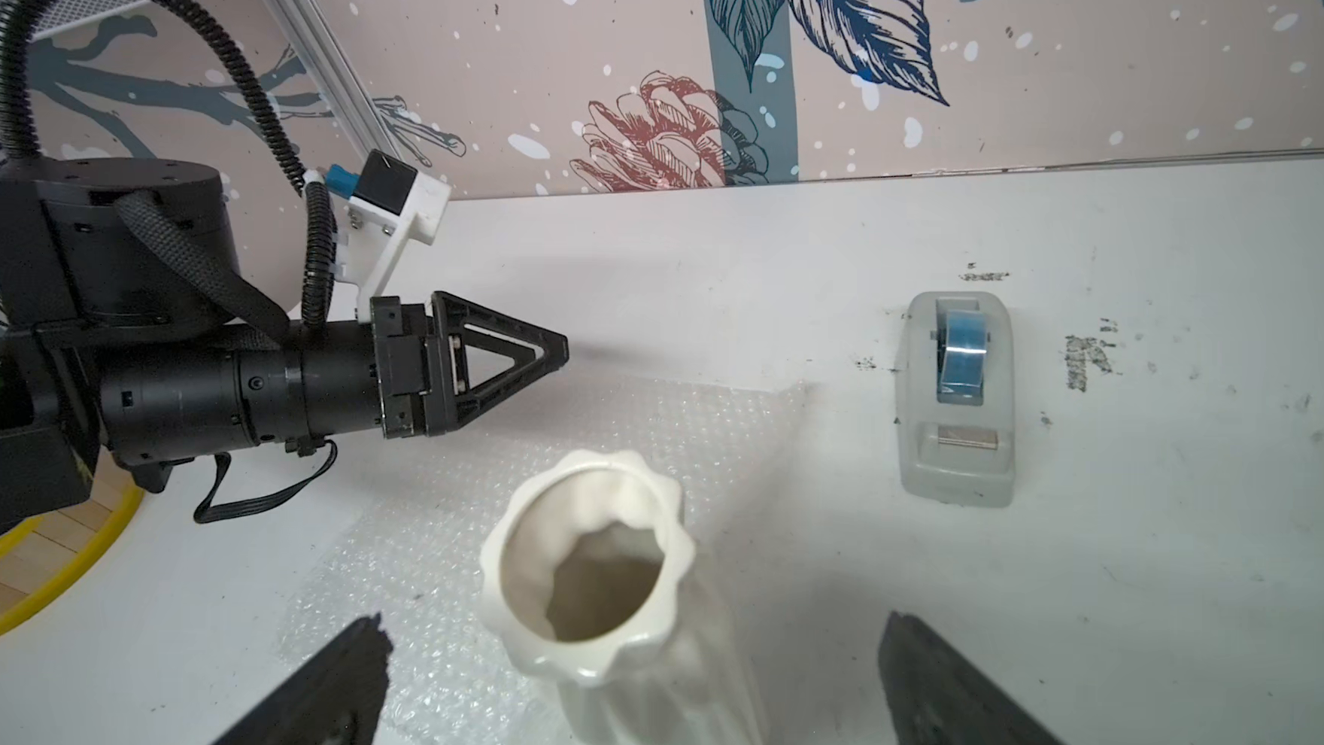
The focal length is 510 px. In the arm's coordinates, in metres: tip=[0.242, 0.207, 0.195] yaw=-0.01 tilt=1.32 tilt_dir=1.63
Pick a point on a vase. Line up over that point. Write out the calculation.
Vase: pixel (645, 688)
Where the gripper would land: (664, 686)
Gap right in the picture ≈ -0.005 m
Gap up in the picture ≈ 0.002 m
Picture right, in the arm's axes = (cos(yaw), sin(yaw)) = (cos(-0.01), sin(-0.01)) = (1.000, -0.010)
Picture up, in the arm's axes = (-sin(yaw), cos(yaw)) = (0.010, 1.000)
Move = gap right × picture right + gap up × picture up = -0.005 × (1.000, -0.010) + 0.002 × (0.010, 1.000) = (-0.005, 0.002) m
New position = tip + move = (0.242, 0.207) + (-0.005, 0.002) = (0.237, 0.209) m
Distance to move = √((-0.005)² + 0.002²) = 0.005 m
Lined up before moving (within 0.02 m)? 0.005 < 0.02, so yes
